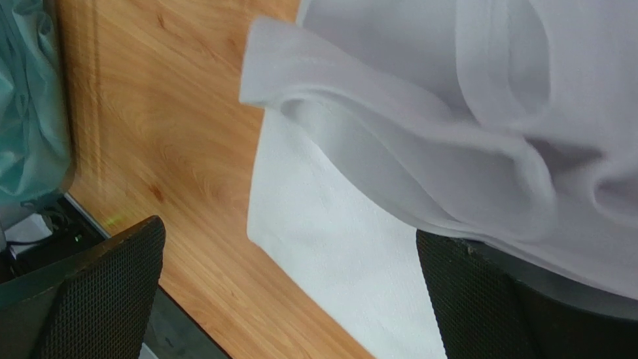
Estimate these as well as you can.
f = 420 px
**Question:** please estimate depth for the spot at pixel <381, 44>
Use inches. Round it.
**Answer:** Approximately 6 in.

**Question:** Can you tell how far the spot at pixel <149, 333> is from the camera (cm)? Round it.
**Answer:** Approximately 45 cm.

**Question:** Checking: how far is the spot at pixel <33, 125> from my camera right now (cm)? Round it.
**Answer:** Approximately 33 cm.

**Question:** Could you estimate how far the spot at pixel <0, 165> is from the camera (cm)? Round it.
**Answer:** Approximately 33 cm.

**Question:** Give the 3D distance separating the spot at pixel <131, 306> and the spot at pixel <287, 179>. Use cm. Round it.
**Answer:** Approximately 12 cm.

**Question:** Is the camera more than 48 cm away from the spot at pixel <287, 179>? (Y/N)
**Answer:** N.

